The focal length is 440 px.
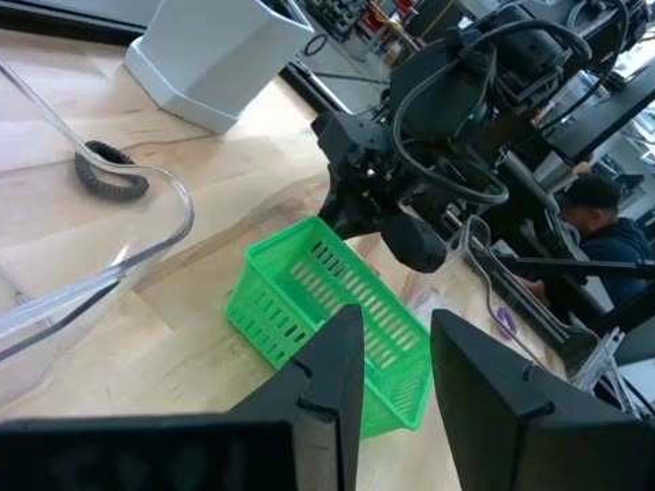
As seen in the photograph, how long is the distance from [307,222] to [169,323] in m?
0.130

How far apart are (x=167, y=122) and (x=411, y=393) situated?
12.33 inches

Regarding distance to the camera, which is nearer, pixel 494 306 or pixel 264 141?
pixel 264 141

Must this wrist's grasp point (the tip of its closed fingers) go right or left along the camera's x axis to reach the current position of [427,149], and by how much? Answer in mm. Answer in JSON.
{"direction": "right", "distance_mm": 61}

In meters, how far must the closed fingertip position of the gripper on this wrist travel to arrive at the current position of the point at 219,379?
0.188

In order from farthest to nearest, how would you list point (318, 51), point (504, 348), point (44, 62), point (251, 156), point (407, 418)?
point (318, 51), point (251, 156), point (44, 62), point (407, 418), point (504, 348)

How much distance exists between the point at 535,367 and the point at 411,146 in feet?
0.954

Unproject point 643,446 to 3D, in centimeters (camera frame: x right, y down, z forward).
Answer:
(2.8, 1.8, 3.6)

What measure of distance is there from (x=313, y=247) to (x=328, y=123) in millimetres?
108

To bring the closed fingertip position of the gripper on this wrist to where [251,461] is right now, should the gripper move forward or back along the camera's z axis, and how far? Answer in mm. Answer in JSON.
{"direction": "back", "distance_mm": 71}

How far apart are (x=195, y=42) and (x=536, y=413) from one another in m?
0.419

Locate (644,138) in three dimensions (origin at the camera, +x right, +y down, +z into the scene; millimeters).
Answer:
(2620, -886, 3425)

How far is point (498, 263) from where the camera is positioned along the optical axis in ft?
2.527

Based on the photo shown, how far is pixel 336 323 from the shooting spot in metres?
0.094

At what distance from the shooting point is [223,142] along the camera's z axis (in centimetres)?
45.5

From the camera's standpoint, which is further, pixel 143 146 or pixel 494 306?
pixel 494 306

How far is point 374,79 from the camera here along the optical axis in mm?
3527

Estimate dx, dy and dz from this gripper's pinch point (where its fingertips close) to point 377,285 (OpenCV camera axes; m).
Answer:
(0.024, 0.014, 0.263)

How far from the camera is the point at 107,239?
282 mm

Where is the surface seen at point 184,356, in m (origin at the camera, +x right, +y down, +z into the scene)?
(-0.082, 0.065, 0.263)

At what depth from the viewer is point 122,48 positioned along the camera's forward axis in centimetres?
43.7

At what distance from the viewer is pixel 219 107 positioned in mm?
443

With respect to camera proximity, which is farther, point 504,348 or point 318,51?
point 318,51

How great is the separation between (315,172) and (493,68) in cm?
29.6

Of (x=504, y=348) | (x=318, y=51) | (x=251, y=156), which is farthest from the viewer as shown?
(x=318, y=51)

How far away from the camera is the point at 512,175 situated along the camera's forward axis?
3.397ft

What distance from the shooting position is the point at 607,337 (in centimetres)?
74.2
